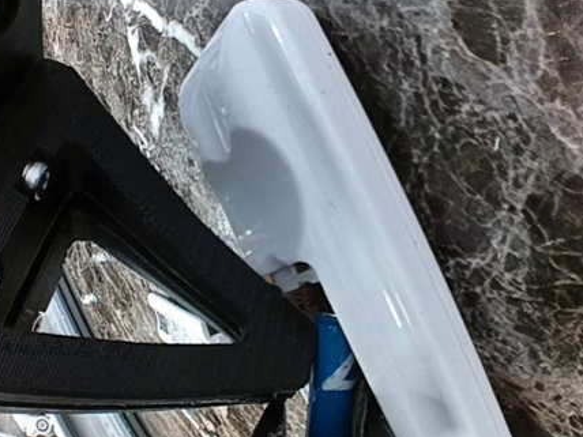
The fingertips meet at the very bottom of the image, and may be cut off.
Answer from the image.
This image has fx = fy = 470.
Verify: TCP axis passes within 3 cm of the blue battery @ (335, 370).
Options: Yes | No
Yes
